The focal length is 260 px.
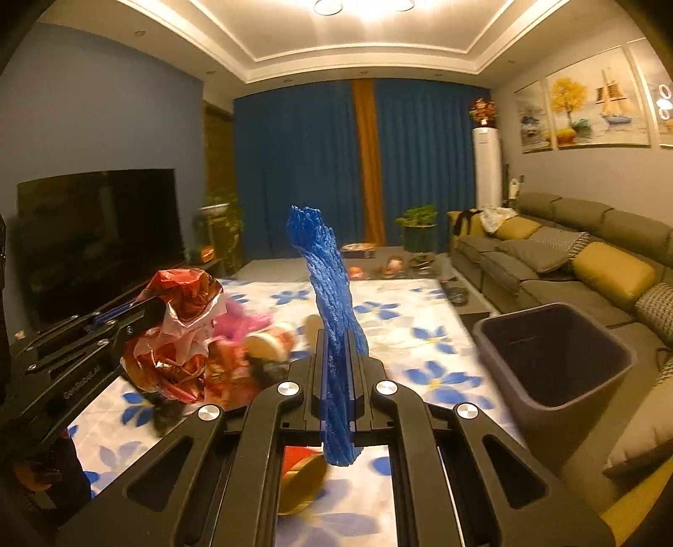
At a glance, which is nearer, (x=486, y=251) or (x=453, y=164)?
(x=486, y=251)

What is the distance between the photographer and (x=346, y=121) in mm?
3001

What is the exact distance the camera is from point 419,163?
308.8 centimetres

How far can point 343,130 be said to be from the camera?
304.7 centimetres

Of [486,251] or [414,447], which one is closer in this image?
[414,447]

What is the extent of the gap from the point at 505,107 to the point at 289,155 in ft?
10.010

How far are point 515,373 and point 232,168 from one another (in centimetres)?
381.8

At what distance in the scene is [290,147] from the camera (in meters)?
3.182

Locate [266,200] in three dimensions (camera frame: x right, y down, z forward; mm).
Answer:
(-962, -1046, 3446)

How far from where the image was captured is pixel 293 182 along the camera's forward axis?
333.6 cm

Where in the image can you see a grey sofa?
[571, 296]

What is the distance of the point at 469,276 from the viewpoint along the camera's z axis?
2235 millimetres

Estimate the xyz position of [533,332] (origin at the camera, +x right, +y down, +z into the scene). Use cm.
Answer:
(38.5, 11.0, 38.7)

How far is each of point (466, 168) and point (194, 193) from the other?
3391 mm

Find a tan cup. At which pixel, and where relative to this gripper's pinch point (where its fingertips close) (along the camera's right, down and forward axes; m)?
(268, 340), offset (-0.099, 0.061, 0.242)

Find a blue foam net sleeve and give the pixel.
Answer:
(332, 303)

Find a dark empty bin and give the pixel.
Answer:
(555, 353)

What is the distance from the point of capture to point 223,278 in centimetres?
228.6

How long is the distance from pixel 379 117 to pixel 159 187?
2.735 meters

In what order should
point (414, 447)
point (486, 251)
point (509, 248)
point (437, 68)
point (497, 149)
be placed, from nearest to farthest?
point (414, 447)
point (509, 248)
point (486, 251)
point (437, 68)
point (497, 149)

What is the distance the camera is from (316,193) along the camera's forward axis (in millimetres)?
3359

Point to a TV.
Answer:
(101, 240)
